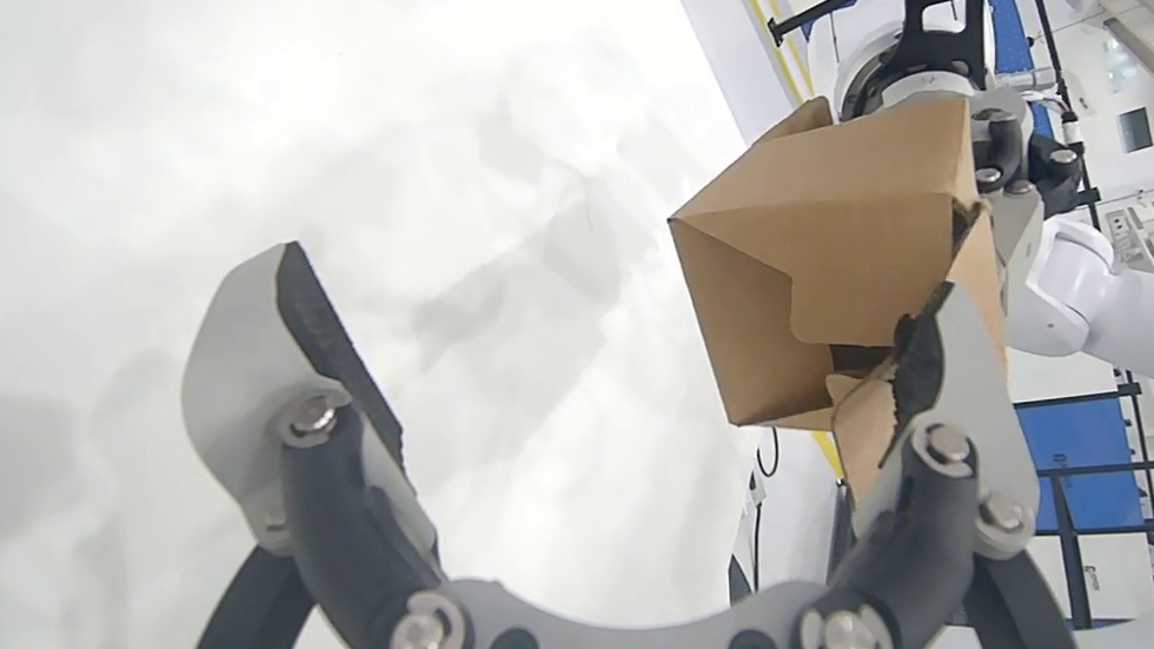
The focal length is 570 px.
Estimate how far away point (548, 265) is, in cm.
36.5
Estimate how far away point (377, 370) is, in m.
0.25
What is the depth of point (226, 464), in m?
0.07
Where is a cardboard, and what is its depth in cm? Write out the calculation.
Pixel: (829, 231)
Edges: (695, 310), (994, 256)
Apparent size = √((994 − 695)² + (310 − 256)²) = 304 px
Real size ≈ 8.0 cm
Distance from the camera = focal length × real size ÷ apparent size = 570 × 8.0 ÷ 304 = 15.0 cm
